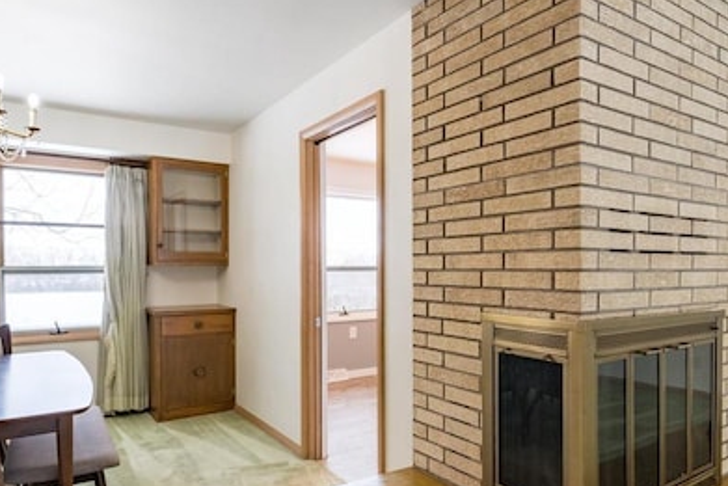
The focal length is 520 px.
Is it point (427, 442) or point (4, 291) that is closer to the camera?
point (427, 442)

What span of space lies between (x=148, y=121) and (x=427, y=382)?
3.53 metres

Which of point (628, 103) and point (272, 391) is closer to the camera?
point (628, 103)

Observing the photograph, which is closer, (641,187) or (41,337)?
(641,187)

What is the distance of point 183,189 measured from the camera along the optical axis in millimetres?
4856

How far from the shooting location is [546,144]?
185 centimetres

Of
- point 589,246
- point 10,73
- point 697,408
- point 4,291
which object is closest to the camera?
point 589,246

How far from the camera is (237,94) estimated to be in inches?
153

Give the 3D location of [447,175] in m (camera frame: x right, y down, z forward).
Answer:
(0.38, -0.29, 2.32)

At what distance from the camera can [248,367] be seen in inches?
174

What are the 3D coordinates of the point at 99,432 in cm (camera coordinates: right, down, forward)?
(-128, 93, 252)

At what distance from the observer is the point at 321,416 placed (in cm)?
346

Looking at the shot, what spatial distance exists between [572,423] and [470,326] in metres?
0.59

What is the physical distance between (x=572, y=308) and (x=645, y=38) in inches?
43.5

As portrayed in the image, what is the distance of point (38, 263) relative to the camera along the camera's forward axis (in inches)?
176

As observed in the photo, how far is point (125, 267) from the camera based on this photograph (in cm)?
463

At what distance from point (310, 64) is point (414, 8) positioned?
94cm

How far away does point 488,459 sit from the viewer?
203cm

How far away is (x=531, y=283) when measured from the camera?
190cm

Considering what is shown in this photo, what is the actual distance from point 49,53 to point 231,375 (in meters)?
2.86

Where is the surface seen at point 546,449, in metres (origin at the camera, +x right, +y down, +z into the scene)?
(0.66, 0.75, 1.83)

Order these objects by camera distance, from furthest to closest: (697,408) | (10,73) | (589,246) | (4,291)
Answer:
1. (4,291)
2. (10,73)
3. (697,408)
4. (589,246)

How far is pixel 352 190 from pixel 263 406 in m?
2.70
